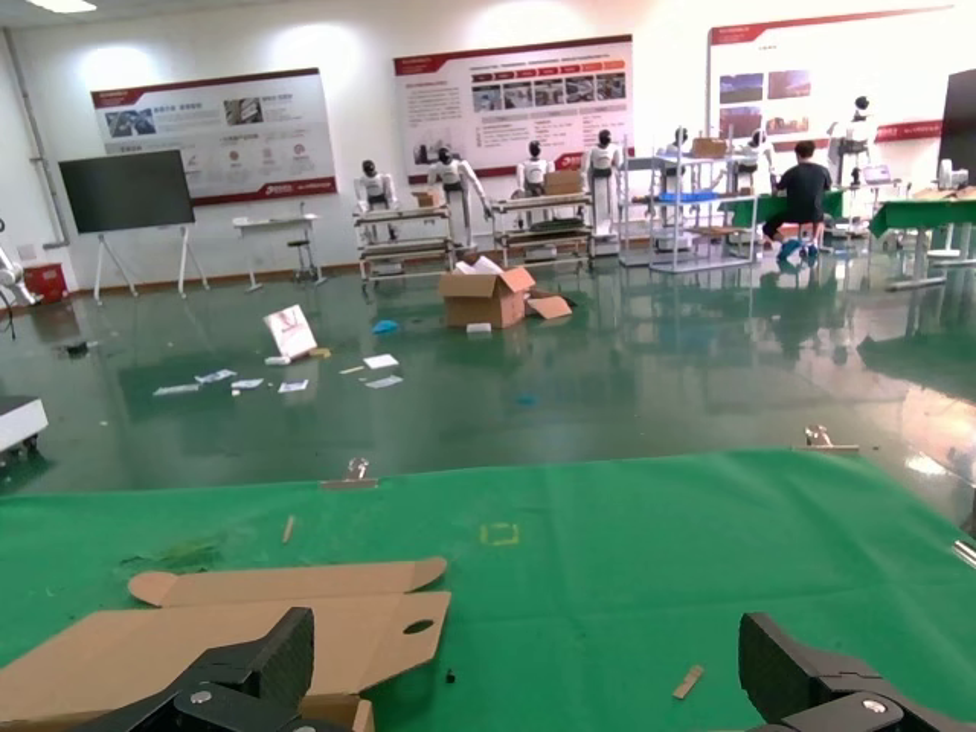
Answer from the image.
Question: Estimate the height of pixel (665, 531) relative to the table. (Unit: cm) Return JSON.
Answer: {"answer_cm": 0.0}

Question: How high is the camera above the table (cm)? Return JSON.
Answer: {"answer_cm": 34.9}

